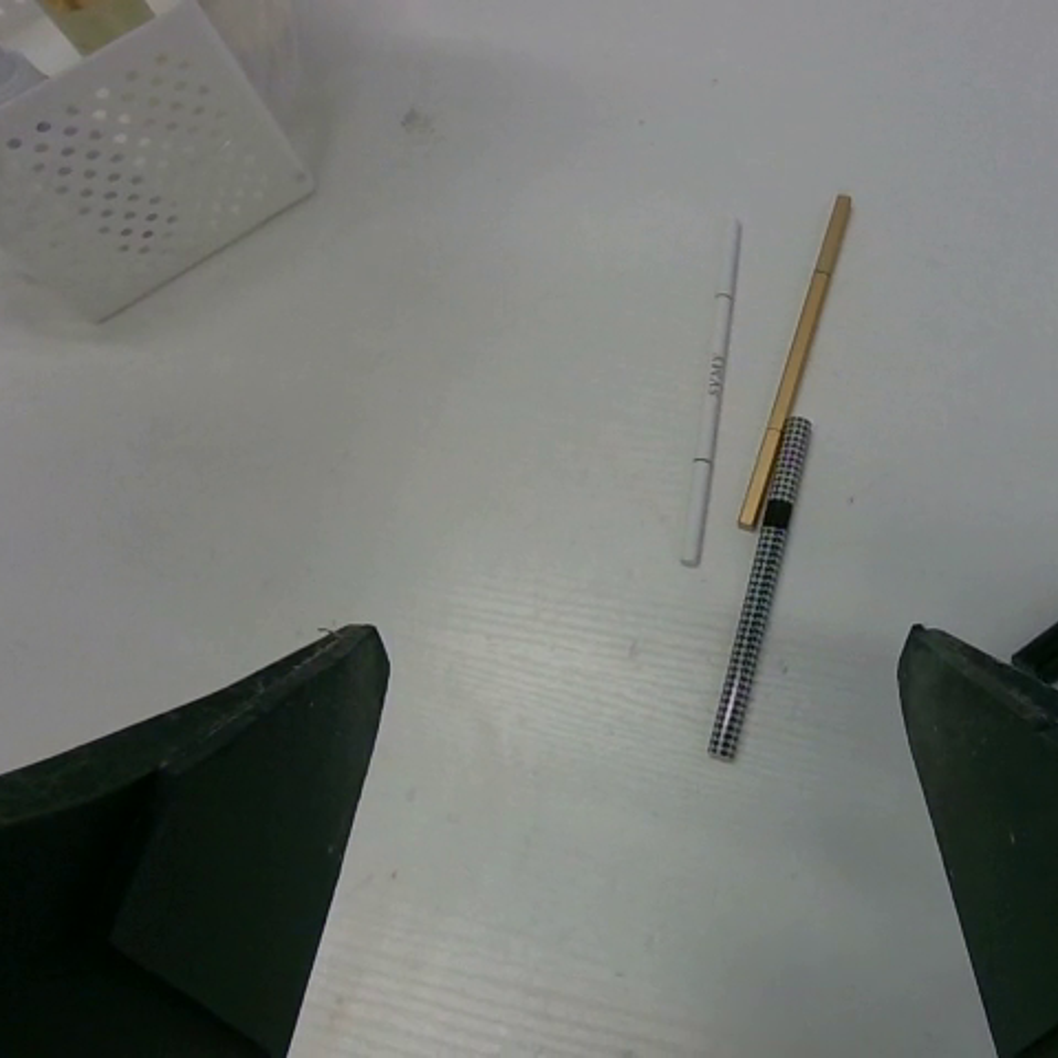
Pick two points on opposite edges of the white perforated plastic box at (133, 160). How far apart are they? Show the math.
Real size ≈ 11.4 cm
Edges: (0, 243), (251, 89)
Size in the image = √((251 − 0)² + (243 − 89)²) = 294 px
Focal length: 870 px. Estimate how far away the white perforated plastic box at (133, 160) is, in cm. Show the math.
Distance = focal length × real size / size in the image = 870 × 11.4 / 294 = 33.7 cm
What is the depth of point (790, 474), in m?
0.32
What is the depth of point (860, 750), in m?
0.29
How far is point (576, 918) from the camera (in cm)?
28.4
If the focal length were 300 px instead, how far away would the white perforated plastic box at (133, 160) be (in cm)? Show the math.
Distance = focal length × real size / size in the image = 300 × 11.4 / 294 = 11.6 cm
